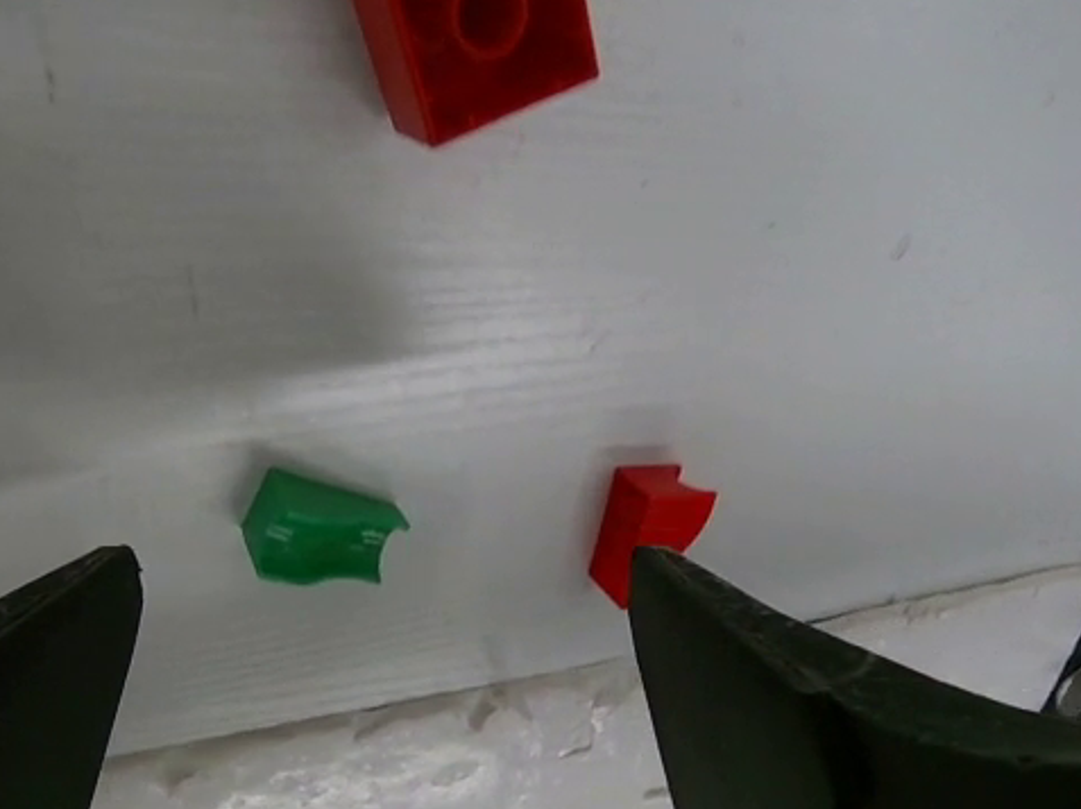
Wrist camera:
### If you cut the photo vertically between the small green lego @ [311, 533] and the small red lego @ [656, 511], would the small red lego @ [656, 511] be on the right-hand piece?
[a] yes
[b] no
a

### If the image is split into two equal columns numbered 0 and 1 from the left, which holds the small green lego @ [311, 533], column 0 or column 1?
[a] column 1
[b] column 0
b

